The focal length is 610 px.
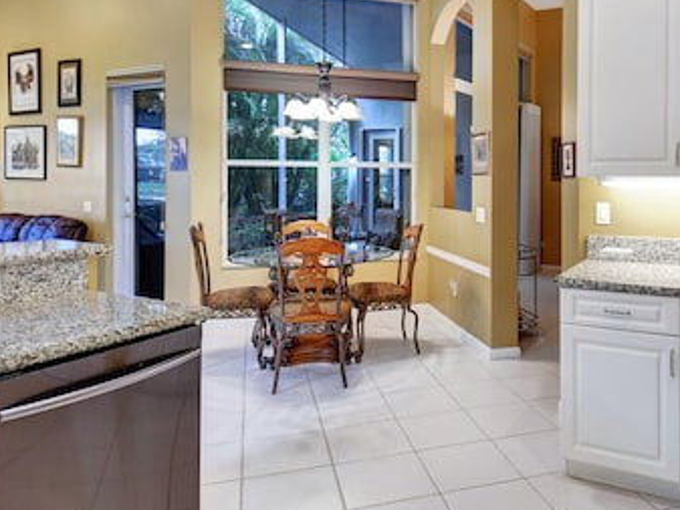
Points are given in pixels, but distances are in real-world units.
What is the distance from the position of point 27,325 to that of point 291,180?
3.96 m

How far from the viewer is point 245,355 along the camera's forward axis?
192 inches

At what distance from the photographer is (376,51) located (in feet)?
18.8

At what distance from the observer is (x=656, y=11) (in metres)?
2.42

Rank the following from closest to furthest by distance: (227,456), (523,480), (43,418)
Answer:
(43,418) → (523,480) → (227,456)

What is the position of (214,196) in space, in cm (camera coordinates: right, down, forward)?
(-104, -53, 556)

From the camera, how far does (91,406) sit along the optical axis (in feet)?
5.89

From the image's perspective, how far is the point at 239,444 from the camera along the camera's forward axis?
10.9 ft

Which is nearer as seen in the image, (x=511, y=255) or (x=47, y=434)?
(x=47, y=434)

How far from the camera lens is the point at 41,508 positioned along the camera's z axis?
173cm

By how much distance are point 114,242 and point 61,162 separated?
1.02 meters

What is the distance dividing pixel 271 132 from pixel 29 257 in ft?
12.0

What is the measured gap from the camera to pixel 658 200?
2826mm

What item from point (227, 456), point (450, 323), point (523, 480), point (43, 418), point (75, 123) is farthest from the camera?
point (75, 123)

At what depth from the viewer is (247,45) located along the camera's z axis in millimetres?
5554

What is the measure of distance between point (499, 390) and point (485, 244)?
1115mm

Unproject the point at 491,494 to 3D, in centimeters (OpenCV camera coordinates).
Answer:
(66, 102, 262)

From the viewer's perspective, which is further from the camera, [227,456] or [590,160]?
[227,456]

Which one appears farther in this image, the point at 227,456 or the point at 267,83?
the point at 267,83

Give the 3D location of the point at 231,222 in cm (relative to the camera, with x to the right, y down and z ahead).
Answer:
(-92, -31, 570)

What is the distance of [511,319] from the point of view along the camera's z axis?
14.4 feet

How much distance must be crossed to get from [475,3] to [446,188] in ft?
5.65

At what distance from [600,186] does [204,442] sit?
2.44 m
